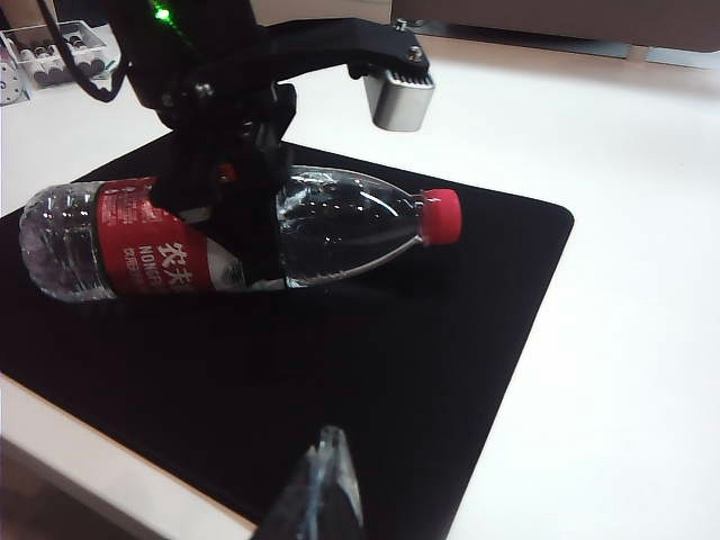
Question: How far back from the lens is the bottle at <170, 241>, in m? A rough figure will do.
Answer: 0.25 m

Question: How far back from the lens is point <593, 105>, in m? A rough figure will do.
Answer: 0.52 m

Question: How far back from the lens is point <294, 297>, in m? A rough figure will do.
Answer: 0.30 m

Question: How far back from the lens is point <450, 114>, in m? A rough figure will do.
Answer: 0.51 m

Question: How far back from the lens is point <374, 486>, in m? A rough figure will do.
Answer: 0.21 m

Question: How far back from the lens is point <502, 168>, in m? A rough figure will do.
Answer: 0.42 m

